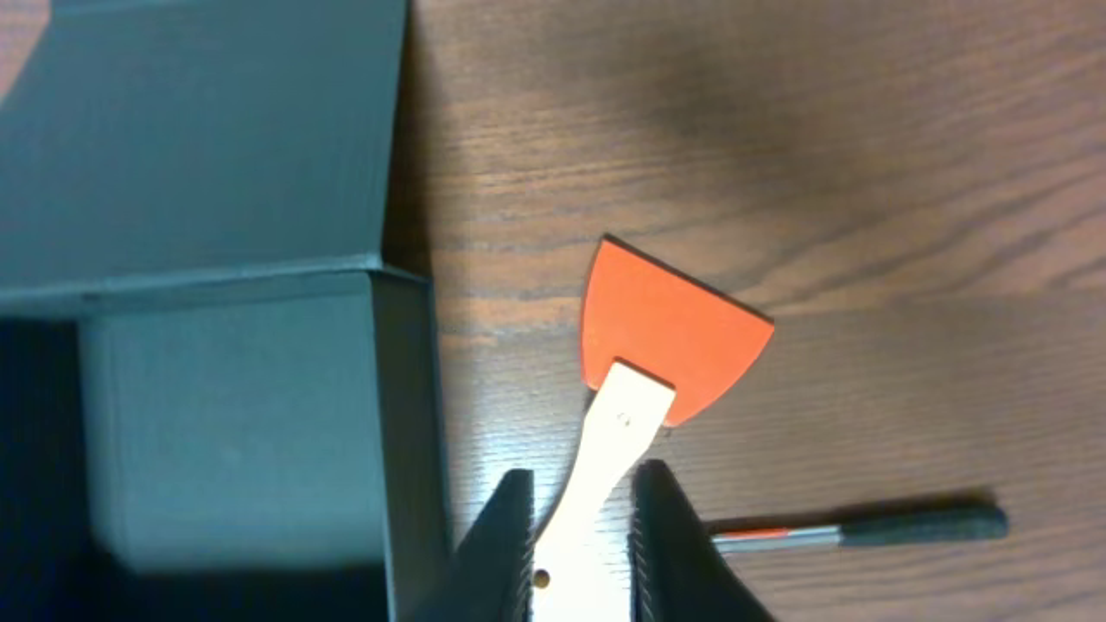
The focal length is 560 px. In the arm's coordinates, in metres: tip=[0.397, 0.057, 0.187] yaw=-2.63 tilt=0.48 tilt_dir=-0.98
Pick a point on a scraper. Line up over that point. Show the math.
Scraper: pixel (674, 339)
Going straight down, the gripper lands at: (566, 396)
Gap right in the picture ≈ 0.054 m
Gap up in the picture ≈ 0.029 m
Picture right, in the arm's axes = (cos(yaw), sin(yaw)) = (cos(-2.63), sin(-2.63)) = (-0.872, -0.490)
Picture up, in the arm's axes = (-sin(yaw), cos(yaw)) = (0.490, -0.872)
Move = gap right × picture right + gap up × picture up = 0.054 × (-0.872, -0.490) + 0.029 × (0.490, -0.872) = (-0.033, -0.052) m
Target = tip + move = (0.397, 0.057) + (-0.033, -0.052) = (0.364, 0.005) m
Distance to move = √((-0.033)² + (-0.052)²) = 0.062 m
Lined up to begin with (within 0.02 m)? 0.062 ≥ 0.02, so no
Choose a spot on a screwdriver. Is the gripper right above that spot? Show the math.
Screwdriver: pixel (958, 524)
Going straight down, the gripper lands at: (566, 396)
Gap right in the picture ≈ 0.194 m
Gap up in the picture ≈ -0.062 m
Picture right, in the arm's axes = (cos(yaw), sin(yaw)) = (cos(-2.63), sin(-2.63)) = (-0.872, -0.490)
Picture up, in the arm's axes = (-sin(yaw), cos(yaw)) = (0.490, -0.872)
Move = gap right × picture right + gap up × picture up = 0.194 × (-0.872, -0.490) + (-0.062) × (0.490, -0.872) = (-0.200, -0.041) m
Target = tip + move = (0.397, 0.057) + (-0.200, -0.041) = (0.197, 0.016) m
Distance to move = √((-0.200)² + (-0.041)²) = 0.204 m
Lined up (within 0.02 m)? 0.204 ≥ 0.02, so no
